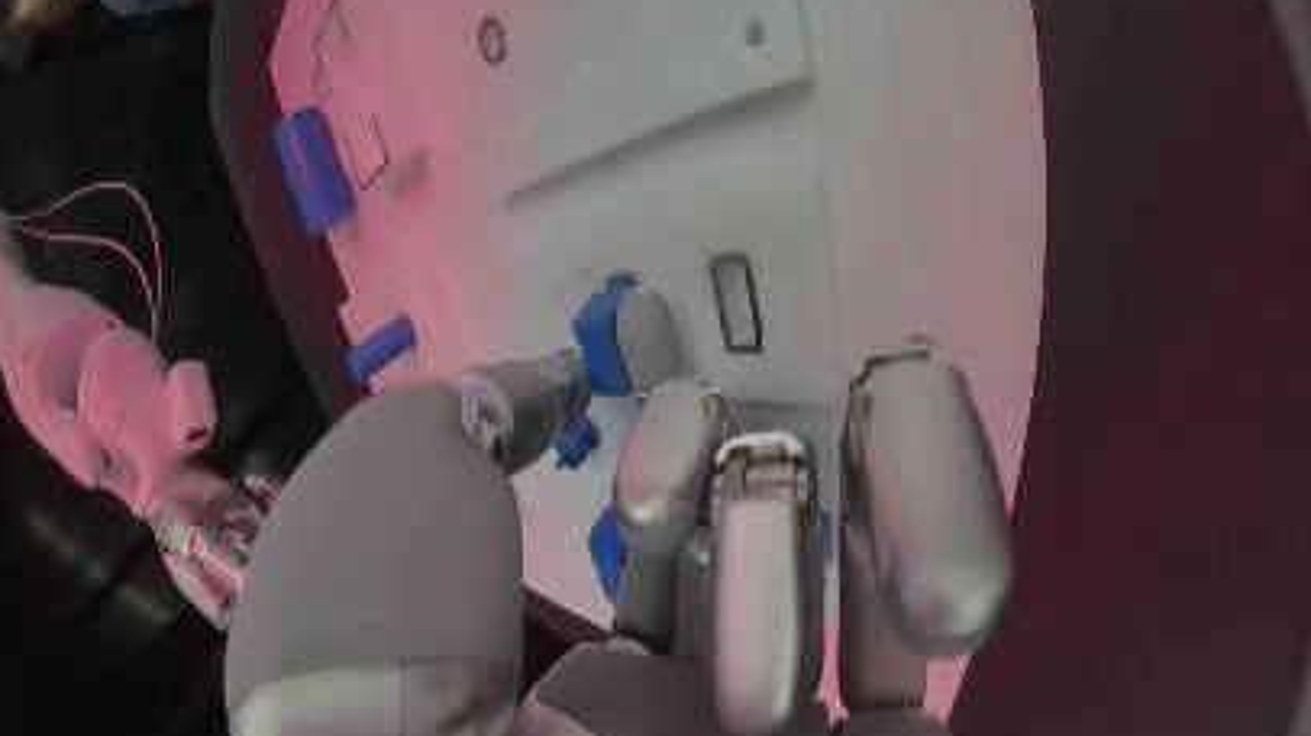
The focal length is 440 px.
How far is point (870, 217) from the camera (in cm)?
9.1
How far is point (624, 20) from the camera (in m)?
0.097
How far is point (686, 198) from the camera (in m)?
0.113
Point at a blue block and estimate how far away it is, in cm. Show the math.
Position in the image: (308, 156)
Endpoints: (295, 114), (332, 225)
Size in pixels = sqrt((332 - 295)^2 + (225 - 114)^2) = 117 px
True size ≈ 5.9 cm
Depth = focal length * true size / size in pixels = 440 * 5.9 / 117 = 22.2 cm
